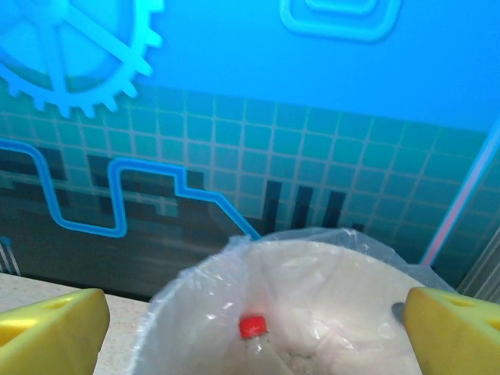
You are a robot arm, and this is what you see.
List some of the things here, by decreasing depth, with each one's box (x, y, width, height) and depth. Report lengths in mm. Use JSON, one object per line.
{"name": "clear plastic bag", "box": [129, 228, 323, 147], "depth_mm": 328}
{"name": "clear plastic bottle", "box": [239, 316, 54, 59], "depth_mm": 325}

